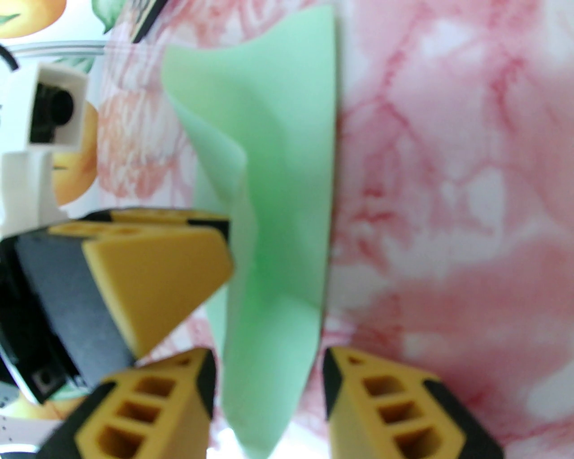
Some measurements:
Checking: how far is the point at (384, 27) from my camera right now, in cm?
6.8

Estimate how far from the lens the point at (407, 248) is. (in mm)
75

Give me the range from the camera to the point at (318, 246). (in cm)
9.9

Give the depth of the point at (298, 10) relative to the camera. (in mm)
92

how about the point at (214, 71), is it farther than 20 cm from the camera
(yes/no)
No.

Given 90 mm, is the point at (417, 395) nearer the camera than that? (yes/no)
Yes.

